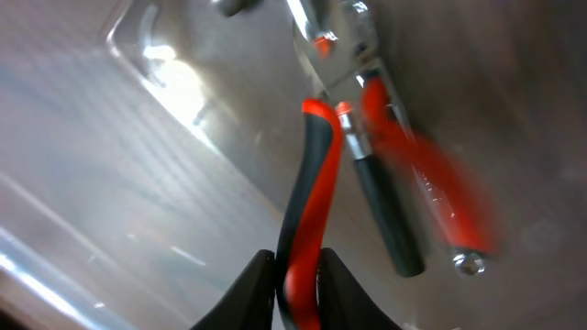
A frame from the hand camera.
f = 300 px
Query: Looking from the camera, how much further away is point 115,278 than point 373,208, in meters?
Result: 0.050 m
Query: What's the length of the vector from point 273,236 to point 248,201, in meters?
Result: 0.029 m
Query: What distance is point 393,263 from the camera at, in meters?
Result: 0.182 m
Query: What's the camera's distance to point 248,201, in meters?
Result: 0.179 m
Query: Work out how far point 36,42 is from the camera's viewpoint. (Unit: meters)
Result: 0.153 m
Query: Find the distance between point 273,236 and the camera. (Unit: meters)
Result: 0.188 m
